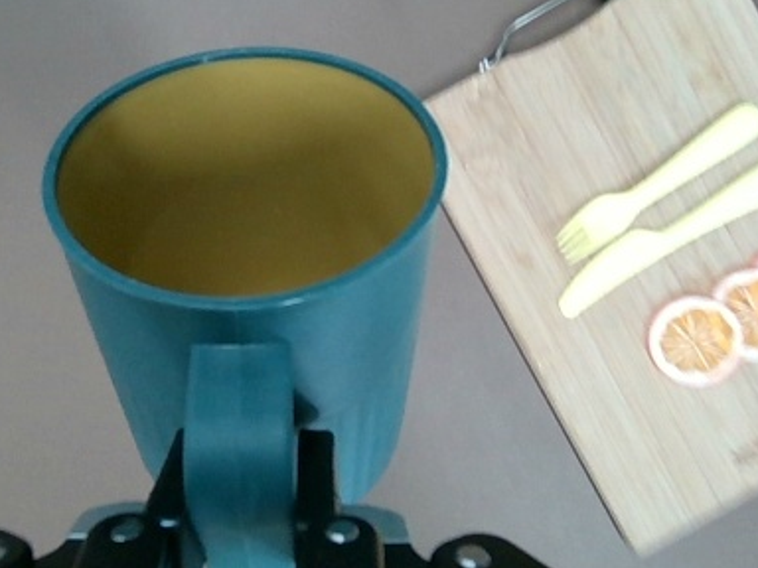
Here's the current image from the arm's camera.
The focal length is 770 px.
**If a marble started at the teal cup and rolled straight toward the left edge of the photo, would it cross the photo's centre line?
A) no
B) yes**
A

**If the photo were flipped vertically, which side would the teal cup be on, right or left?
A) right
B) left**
B

